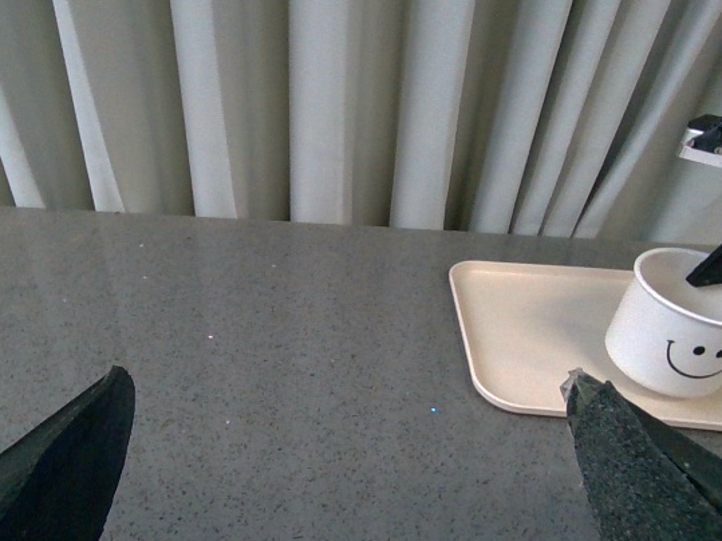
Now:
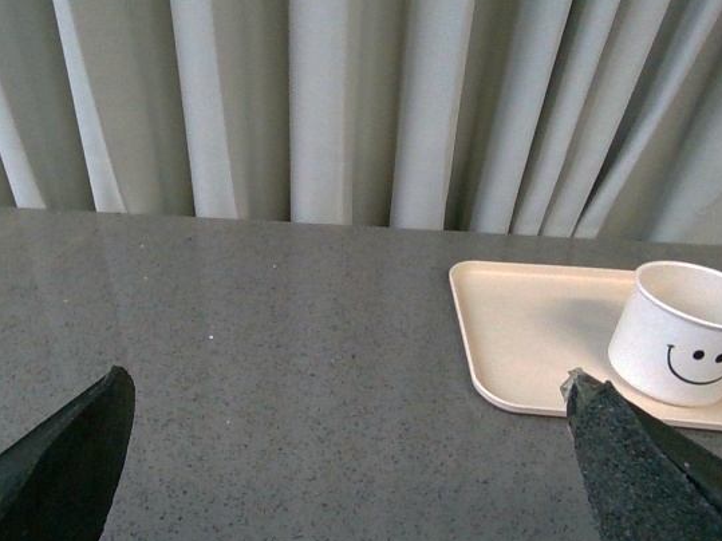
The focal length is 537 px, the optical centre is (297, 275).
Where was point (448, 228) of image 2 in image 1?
[447, 228]
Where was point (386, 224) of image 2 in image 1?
[386, 224]
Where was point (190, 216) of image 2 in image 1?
[190, 215]
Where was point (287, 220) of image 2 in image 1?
[286, 219]
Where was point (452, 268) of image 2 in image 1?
[451, 268]
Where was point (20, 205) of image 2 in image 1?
[20, 204]
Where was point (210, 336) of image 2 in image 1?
[210, 336]
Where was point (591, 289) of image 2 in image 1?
[591, 290]
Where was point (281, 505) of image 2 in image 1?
[281, 505]
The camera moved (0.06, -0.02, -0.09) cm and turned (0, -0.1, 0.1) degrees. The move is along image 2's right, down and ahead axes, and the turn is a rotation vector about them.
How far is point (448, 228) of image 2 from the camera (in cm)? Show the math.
Same point in image 1: (447, 228)
Lens distortion: small
Without the rotation = (447, 228) rotated by (0, 0.1, -0.1) degrees = (448, 228)
Shift in x = 448 − 448 = 0 px, too small to triangulate
Depth by eye ≈ 73.6 cm
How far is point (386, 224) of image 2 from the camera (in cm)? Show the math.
Same point in image 1: (386, 224)
Lens distortion: small
Without the rotation = (386, 224) rotated by (0, 0.1, -0.1) degrees = (387, 224)
Shift in x = 387 − 386 = 1 px, too small to triangulate
Depth by eye ≈ 74.2 cm
